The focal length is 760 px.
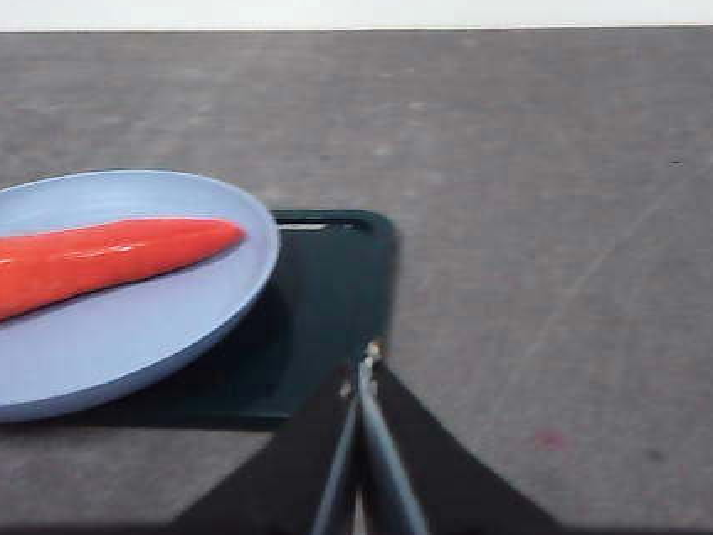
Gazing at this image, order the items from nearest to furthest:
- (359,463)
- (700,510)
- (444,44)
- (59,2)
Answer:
1. (359,463)
2. (700,510)
3. (444,44)
4. (59,2)

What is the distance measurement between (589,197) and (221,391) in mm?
251

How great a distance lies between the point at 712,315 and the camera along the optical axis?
1.154 feet

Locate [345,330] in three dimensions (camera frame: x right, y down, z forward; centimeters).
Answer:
(-0.5, 2.9, 35.1)

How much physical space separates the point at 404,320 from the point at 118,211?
0.181 meters

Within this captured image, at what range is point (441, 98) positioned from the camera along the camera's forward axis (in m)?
0.588

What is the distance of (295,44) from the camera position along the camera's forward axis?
0.722m

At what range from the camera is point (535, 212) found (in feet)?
1.431

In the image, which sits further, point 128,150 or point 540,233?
point 128,150

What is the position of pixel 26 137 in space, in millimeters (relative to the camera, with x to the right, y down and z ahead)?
(-246, -97, 565)

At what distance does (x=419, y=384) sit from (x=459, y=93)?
335 millimetres

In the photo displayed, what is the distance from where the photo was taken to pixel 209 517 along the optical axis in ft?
0.264

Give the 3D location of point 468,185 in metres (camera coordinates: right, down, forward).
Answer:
(0.069, -0.051, 0.468)

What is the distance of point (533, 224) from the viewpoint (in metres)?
0.426

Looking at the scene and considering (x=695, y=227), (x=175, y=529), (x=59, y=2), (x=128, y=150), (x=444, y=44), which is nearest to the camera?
(x=175, y=529)

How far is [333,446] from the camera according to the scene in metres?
0.098

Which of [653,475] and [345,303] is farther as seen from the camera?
[345,303]

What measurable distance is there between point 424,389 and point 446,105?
31.3cm

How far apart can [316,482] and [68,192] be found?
0.382 m

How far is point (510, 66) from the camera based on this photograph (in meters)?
0.643

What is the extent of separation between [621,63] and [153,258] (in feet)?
1.466

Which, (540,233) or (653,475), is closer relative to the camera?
(653,475)

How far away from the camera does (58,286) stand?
354 millimetres
